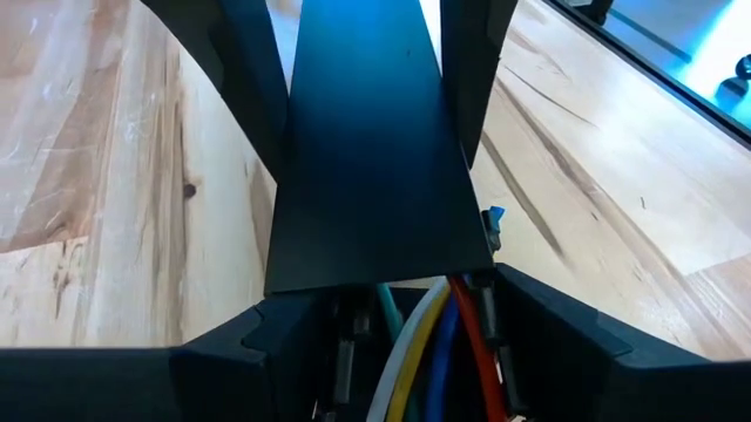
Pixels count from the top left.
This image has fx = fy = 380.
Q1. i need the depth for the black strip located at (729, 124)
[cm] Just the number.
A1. 20.6

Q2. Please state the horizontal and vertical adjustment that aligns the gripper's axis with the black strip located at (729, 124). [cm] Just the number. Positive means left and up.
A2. [-18.1, 3.1]

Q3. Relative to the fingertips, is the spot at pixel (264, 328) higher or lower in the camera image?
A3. lower

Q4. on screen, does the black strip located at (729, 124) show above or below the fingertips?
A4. above

